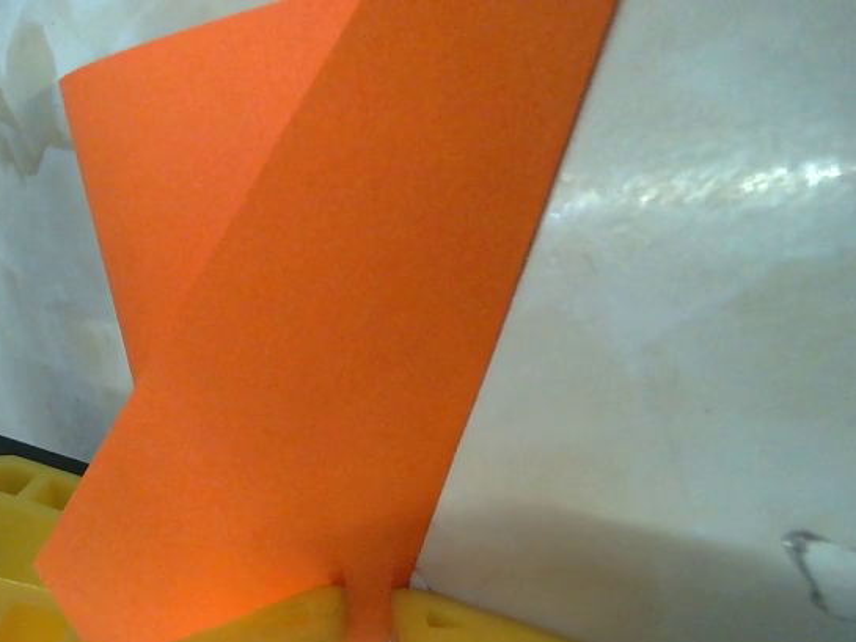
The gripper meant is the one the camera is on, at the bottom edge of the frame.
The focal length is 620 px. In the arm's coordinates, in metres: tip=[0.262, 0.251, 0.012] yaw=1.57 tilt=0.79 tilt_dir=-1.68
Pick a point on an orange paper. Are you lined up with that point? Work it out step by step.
Orange paper: at (269, 466)
Where the gripper would land if lowered straight down: (370, 616)
Offset right in the image ≈ -0.011 m
Offset up in the image ≈ 0.025 m
Image right, in the arm's axes = (cos(yaw), sin(yaw)) = (cos(1.57), sin(1.57)) = (0.001, 1.000)
Image up, in the arm's axes = (-sin(yaw), cos(yaw)) = (-1.000, 0.001)
Move = offset right · image right + offset up · image up = -0.011 · (0.001, 1.000) + 0.025 · (-1.000, 0.001) = (-0.025, -0.011) m
Target = tip + move = (0.262, 0.251) + (-0.025, -0.011) = (0.237, 0.240) m
Distance to move = √((-0.025)² + (-0.011)²) = 0.027 m
Lined up (within 0.02 m)? 0.027 ≥ 0.02, so no
